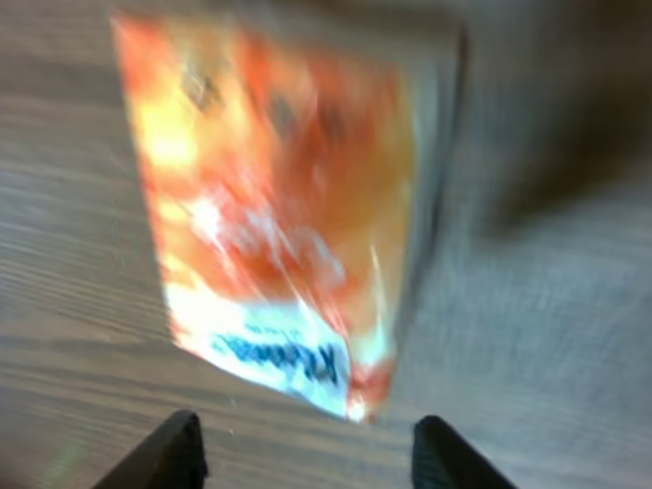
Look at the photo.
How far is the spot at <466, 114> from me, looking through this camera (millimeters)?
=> That's 95 millimeters.
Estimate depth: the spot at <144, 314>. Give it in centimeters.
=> The depth is 16.4 centimeters.
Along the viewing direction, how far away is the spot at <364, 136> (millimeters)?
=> 76 millimeters from the camera.
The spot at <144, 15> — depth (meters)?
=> Roughly 0.106 meters.
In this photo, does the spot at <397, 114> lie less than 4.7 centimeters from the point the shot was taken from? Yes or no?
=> no
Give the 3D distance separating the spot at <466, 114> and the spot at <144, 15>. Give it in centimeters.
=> Around 6.8 centimeters.
